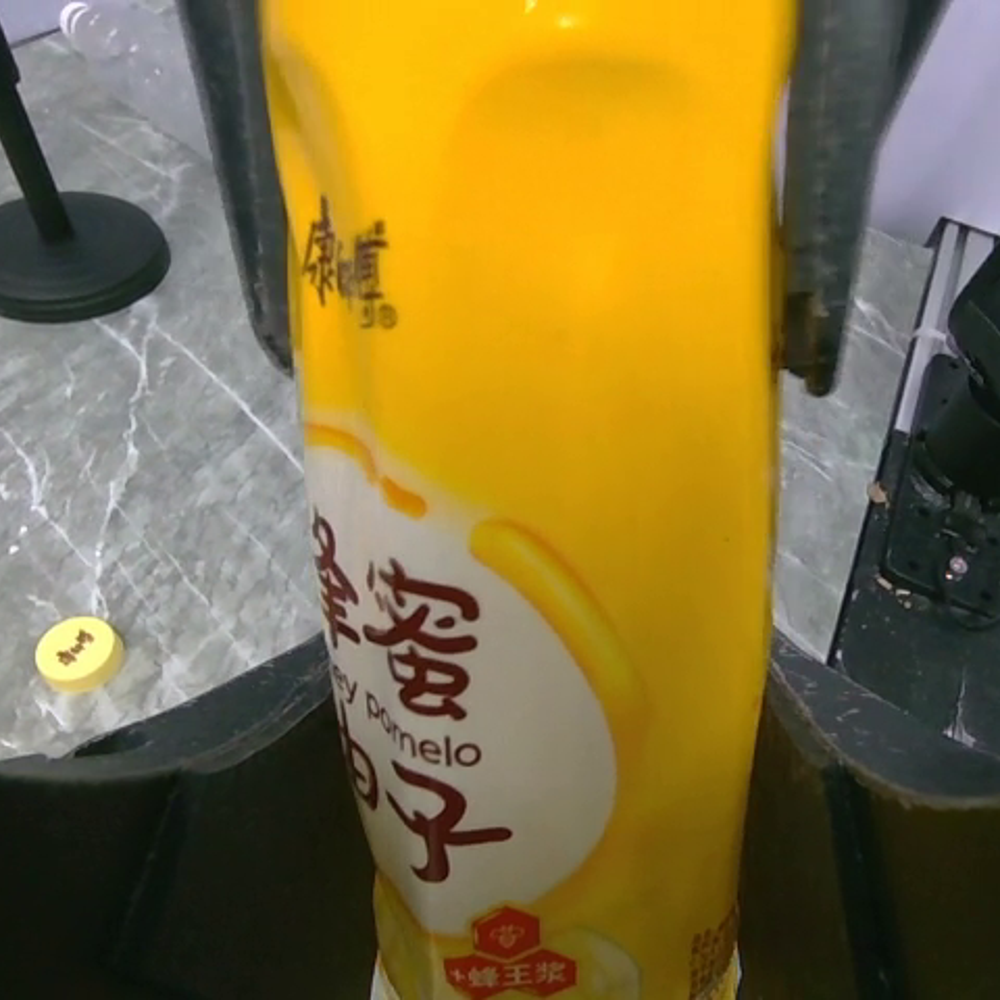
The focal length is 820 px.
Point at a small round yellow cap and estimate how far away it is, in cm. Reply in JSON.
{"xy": [76, 657], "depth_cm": 32.9}
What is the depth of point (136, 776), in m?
0.061
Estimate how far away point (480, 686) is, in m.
0.071
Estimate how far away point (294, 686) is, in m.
0.094
